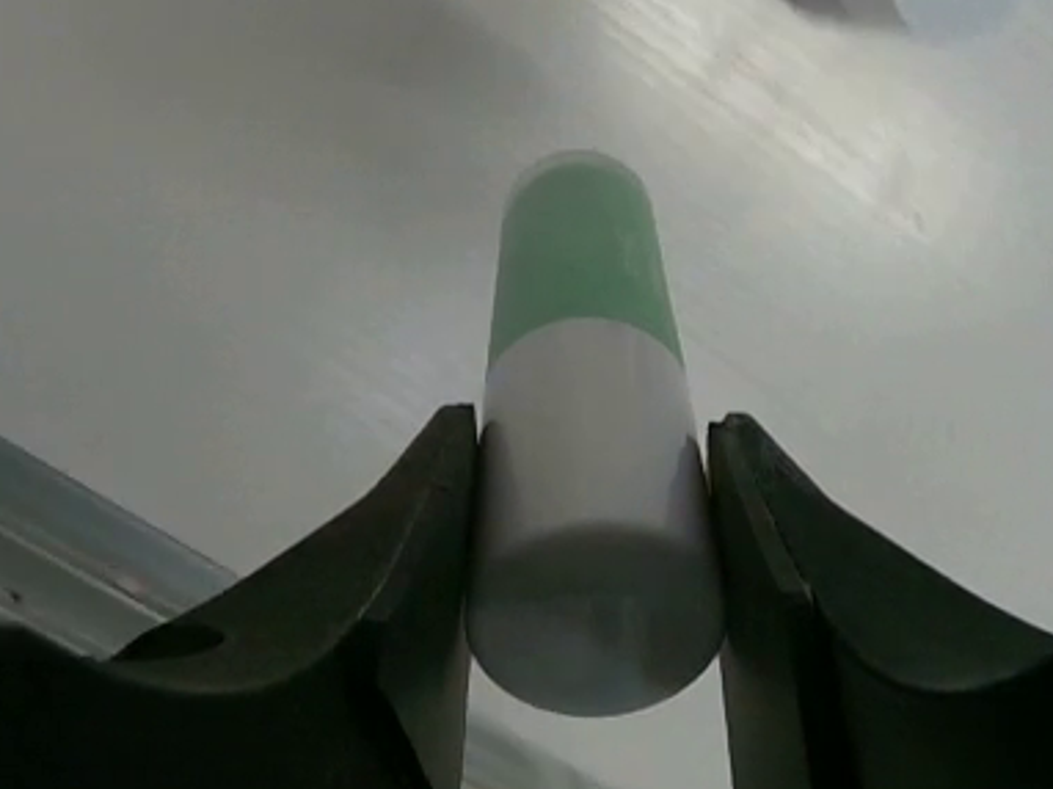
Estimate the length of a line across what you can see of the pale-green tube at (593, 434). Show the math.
True size ≈ 2.6 cm
Endpoints: (483, 434), (696, 434)
Size in the image = 696 − 483 = 213 px
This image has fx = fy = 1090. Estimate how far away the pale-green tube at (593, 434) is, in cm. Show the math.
Depth = focal length × true size / size in the image = 1090 × 2.6 / 213 = 13.3 cm
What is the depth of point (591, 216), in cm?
18.7
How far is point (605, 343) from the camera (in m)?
0.145
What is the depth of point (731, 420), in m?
0.141
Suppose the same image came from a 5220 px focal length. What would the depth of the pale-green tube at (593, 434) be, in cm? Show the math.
Depth = focal length × true size / size in the image = 5220 × 2.6 / 213 = 63.7 cm
